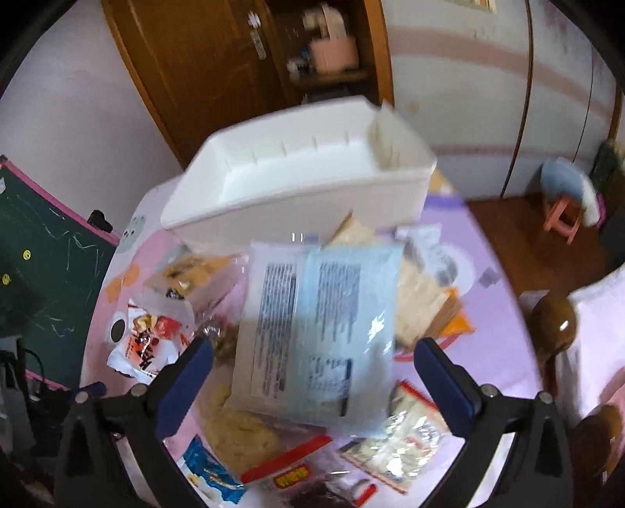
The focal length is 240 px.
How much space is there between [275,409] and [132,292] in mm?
329

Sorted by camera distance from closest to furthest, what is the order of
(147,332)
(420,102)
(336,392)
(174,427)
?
(174,427)
(336,392)
(147,332)
(420,102)

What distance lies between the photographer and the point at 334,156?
1.267 feet

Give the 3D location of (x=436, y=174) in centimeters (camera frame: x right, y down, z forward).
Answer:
(18.9, -14.6, 31.2)

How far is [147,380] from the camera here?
0.630 feet

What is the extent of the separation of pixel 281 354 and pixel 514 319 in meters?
0.23

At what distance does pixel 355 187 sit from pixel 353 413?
189mm

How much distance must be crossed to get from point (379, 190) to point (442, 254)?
0.333 ft

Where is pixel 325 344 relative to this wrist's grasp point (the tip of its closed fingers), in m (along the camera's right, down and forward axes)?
(0.007, 0.017, 0.034)

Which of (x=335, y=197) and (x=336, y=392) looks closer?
(x=336, y=392)

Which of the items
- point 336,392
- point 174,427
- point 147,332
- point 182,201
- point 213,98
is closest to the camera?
point 174,427

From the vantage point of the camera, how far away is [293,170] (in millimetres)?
385

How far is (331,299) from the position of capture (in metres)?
0.17

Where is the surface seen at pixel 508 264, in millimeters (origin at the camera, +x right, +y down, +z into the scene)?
(944, -22, 870)

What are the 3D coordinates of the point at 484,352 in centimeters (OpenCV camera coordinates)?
(16.1, 7.8, 17.2)

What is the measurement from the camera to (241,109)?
119.0 cm

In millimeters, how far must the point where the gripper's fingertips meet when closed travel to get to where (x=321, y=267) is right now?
62

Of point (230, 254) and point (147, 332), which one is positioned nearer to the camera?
point (147, 332)

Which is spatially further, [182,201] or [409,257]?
[182,201]

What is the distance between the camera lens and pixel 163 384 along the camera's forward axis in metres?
0.07

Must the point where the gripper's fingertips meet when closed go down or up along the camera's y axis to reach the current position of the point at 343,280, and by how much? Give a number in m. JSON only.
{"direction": "up", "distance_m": 0.028}

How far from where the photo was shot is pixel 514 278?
82.8 cm

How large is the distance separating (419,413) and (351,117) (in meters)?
0.43

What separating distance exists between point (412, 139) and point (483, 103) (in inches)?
36.12

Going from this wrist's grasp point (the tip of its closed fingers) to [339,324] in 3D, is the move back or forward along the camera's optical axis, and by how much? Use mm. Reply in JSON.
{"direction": "forward", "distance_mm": 36}

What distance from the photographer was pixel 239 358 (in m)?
0.18

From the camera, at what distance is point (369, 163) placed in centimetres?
36.0
